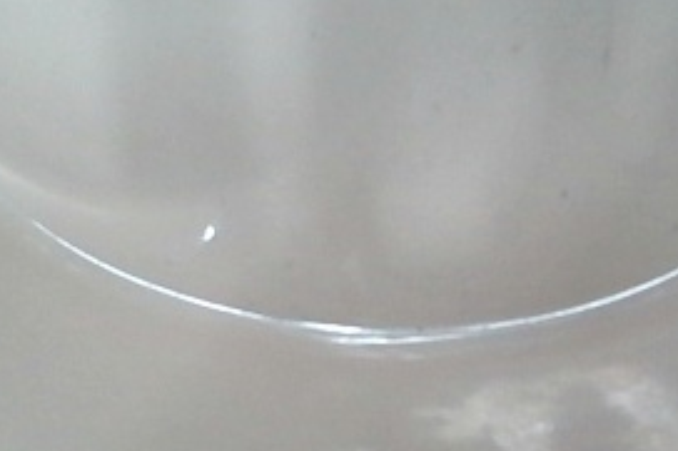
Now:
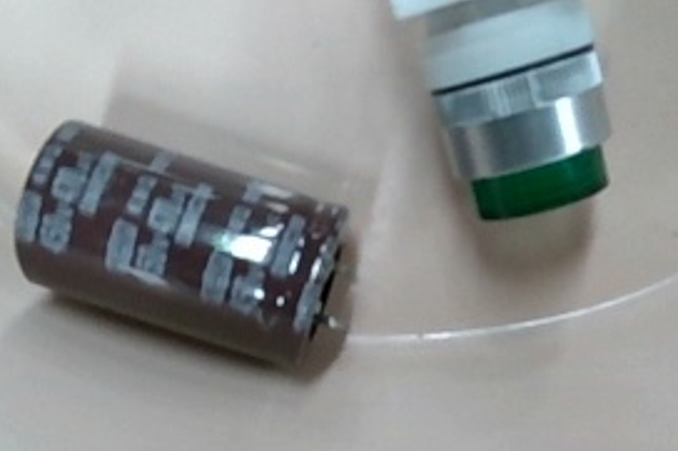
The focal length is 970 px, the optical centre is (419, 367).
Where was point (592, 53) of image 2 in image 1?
out of view
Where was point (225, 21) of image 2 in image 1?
out of view
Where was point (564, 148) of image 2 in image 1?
out of view
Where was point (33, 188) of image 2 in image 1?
out of view
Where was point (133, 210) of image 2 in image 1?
out of view
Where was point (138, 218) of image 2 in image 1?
out of view
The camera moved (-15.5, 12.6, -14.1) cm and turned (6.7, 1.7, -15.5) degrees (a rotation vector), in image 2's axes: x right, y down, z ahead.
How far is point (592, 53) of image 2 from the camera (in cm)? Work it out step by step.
In image 1: out of view, so can't triangulate
Depth by eye ≈ 16.4 cm
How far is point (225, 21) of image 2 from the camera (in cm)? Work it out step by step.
In image 1: out of view, so can't triangulate
Depth by eye ≈ 16.9 cm
